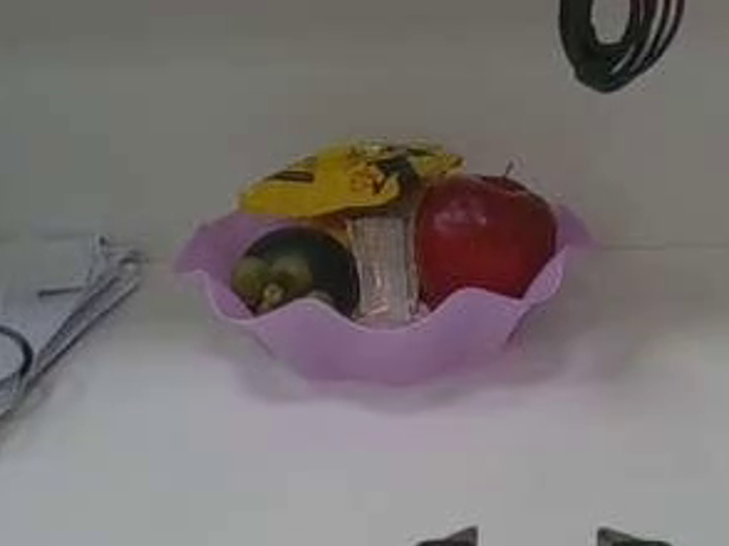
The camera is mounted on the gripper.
1. please estimate depth for the pink fruit bowl at pixel (385, 296)
I'd estimate 21 inches.
2. please estimate depth for the spot at (554, 527)
I'd estimate 15 inches.
3. please estimate depth for the spot at (184, 306)
I'd estimate 23 inches.
4. please estimate depth for the spot at (316, 189)
I'd estimate 21 inches.
5. please estimate depth for the spot at (383, 98)
I'd estimate 24 inches.
6. please estimate depth for the spot at (499, 380)
I'd estimate 19 inches.
7. I want to know how far the spot at (177, 105) is from the camera.
That's 25 inches.
8. Quick one: depth of the spot at (38, 512)?
Somewhere near 16 inches.
